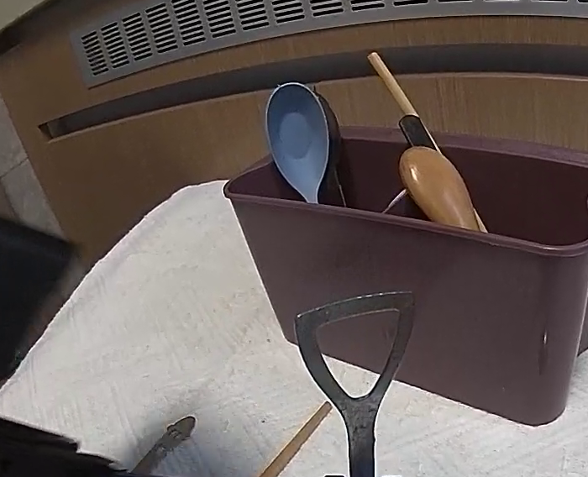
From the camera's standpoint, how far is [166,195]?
652 mm

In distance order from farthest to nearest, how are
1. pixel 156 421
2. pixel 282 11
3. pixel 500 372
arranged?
pixel 282 11 → pixel 156 421 → pixel 500 372

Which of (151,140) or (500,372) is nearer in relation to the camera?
(500,372)

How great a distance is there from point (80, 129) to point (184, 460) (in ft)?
1.794

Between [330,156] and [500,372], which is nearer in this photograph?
[500,372]

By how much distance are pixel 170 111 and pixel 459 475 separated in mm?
495

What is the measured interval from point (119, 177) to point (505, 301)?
0.589m

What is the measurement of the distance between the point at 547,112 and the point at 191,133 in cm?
37.4

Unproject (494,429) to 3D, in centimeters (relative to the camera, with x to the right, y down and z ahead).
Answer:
(9.5, 8.9, 22.1)

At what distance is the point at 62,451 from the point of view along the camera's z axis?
0.189 m

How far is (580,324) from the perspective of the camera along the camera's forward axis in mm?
185

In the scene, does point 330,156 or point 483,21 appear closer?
point 330,156

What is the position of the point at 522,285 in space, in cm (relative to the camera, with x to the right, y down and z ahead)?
(8.4, 1.5, 17.8)

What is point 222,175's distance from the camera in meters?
0.591

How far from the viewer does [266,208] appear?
253mm

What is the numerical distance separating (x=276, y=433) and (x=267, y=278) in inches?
3.39

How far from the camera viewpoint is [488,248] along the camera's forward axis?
180 millimetres

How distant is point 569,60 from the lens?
36.6cm

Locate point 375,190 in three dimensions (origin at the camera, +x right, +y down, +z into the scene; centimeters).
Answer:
(4.6, -2.9, 29.7)

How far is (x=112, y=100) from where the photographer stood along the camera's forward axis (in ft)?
1.977

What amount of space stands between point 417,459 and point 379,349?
6.2 cm

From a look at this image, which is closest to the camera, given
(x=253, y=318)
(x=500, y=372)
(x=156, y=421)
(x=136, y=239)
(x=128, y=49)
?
(x=500, y=372)

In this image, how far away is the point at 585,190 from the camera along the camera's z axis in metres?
0.215
